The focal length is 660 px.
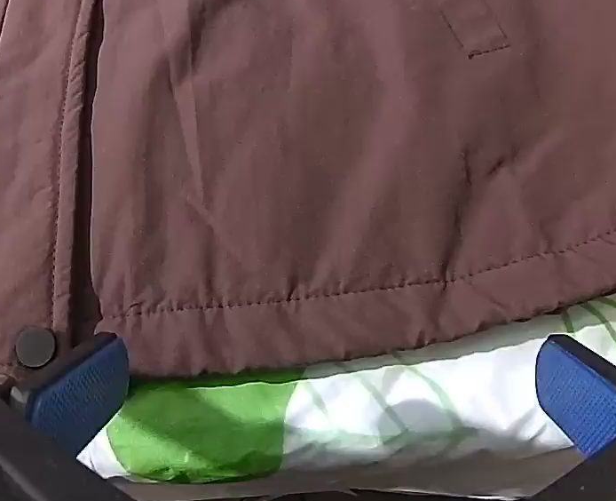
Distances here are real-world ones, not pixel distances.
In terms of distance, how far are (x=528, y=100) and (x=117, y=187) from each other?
167mm

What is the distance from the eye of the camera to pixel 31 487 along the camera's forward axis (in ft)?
0.214

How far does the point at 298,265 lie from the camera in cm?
22.6

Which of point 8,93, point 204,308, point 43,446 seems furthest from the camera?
point 8,93

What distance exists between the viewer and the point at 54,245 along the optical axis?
8.90 inches

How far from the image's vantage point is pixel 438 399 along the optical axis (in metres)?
0.223

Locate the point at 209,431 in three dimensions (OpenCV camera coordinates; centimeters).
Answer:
(-3.4, 6.3, 22.2)

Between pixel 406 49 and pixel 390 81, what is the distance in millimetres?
21

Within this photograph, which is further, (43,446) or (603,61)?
(603,61)

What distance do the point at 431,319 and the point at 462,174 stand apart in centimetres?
5.7

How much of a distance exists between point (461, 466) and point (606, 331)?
0.073 m

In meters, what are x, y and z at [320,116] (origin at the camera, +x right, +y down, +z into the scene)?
(0.005, -0.051, 0.250)

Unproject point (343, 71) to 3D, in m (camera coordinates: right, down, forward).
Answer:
(0.014, -0.073, 0.262)

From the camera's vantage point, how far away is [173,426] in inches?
8.72

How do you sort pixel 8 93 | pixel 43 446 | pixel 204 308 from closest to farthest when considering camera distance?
1. pixel 43 446
2. pixel 204 308
3. pixel 8 93

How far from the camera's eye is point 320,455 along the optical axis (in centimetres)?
22.4

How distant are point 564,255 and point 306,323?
0.311ft

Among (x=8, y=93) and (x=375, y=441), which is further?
(x=8, y=93)

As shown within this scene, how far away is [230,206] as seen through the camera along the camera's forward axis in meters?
0.230

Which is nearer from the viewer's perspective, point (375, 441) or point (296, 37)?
point (375, 441)

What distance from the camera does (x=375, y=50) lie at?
0.882 ft

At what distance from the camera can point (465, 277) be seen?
0.745ft

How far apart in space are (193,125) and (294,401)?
0.109 metres
